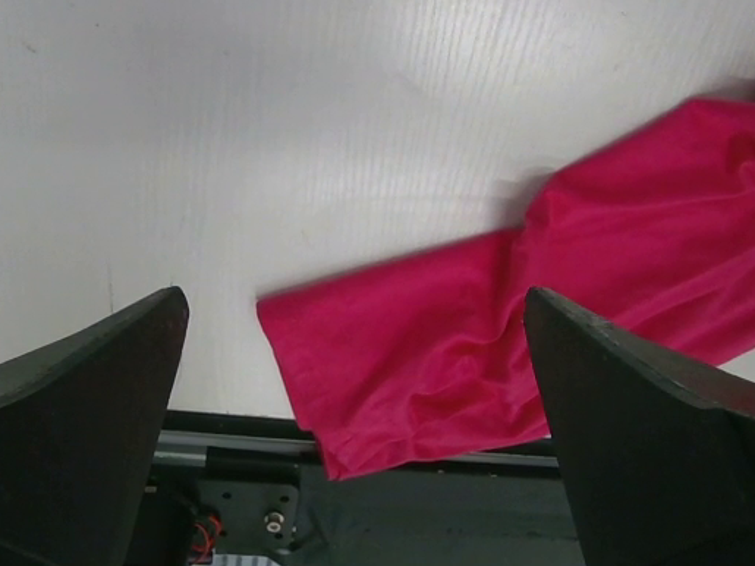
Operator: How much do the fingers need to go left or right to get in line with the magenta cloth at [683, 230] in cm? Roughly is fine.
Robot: 19 right
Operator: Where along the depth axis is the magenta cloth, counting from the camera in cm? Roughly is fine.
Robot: 32
